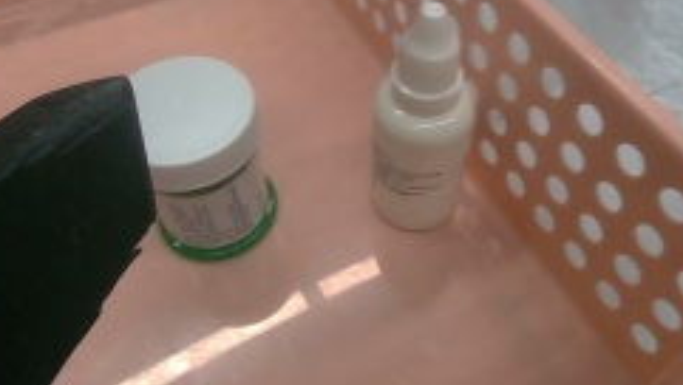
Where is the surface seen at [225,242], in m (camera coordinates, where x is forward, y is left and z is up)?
(0.200, 0.035, -0.015)

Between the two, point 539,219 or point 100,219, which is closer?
point 100,219

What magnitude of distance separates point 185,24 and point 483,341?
18.3cm

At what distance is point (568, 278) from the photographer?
188 millimetres

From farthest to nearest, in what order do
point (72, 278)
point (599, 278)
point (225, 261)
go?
1. point (225, 261)
2. point (599, 278)
3. point (72, 278)

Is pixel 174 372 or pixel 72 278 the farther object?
pixel 174 372

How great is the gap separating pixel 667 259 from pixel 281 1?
20.0 cm

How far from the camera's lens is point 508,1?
6.31 inches

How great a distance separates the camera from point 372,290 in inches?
7.91

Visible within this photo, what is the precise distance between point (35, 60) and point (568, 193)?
0.217 meters

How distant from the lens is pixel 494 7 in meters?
0.167

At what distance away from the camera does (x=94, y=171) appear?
7.5 centimetres

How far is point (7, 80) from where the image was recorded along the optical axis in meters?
0.258

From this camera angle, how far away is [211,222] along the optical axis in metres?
0.190

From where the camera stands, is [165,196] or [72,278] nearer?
[72,278]

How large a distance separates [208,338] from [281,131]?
3.17 inches

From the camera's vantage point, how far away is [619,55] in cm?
25.3

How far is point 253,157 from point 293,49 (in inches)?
3.71

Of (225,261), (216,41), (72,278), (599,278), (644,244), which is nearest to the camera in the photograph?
(72,278)

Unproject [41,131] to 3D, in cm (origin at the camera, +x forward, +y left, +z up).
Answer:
(7.1, 3.2, 0.7)

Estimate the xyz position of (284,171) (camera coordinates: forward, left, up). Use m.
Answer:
(0.228, 0.020, 0.008)

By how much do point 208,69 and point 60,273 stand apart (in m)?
0.119

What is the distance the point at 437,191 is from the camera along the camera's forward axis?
191 mm
